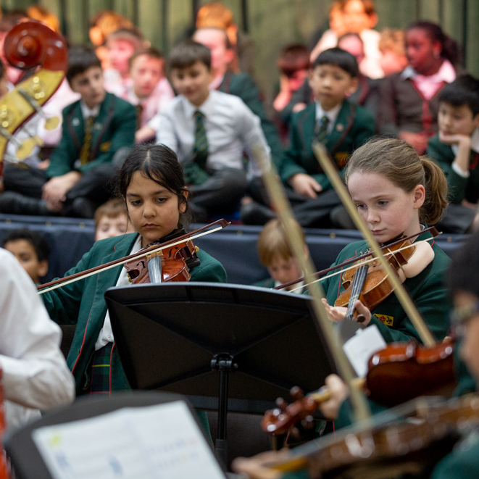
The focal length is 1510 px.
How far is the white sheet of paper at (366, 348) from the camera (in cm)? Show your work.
Edges: (346, 341), (365, 376)
Actual size ~ 7.7 cm
Size in pixels = sqrt((365 - 346)**2 + (376 - 341)**2) = 40 px
Depth = focal length * actual size / size in pixels = 1510 * 7.7 / 40 = 290.7 cm
